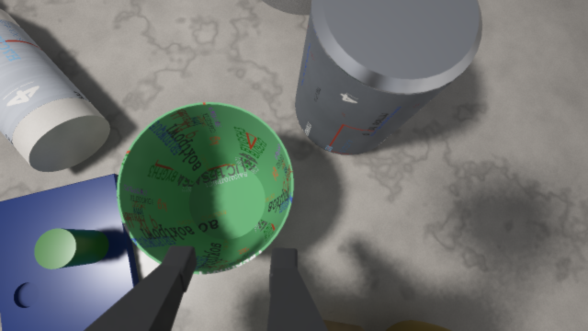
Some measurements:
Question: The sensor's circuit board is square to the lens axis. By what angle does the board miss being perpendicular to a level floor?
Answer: 77 degrees

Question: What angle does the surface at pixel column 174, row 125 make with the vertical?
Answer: 2 degrees

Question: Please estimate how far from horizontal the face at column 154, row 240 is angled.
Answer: 86 degrees

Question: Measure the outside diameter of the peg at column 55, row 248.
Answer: 2.0 centimetres

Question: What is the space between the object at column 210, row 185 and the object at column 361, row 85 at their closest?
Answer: 3.1 centimetres

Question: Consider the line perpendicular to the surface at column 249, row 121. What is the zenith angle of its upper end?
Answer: 88 degrees

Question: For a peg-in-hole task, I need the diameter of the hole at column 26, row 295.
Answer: 1.4 centimetres

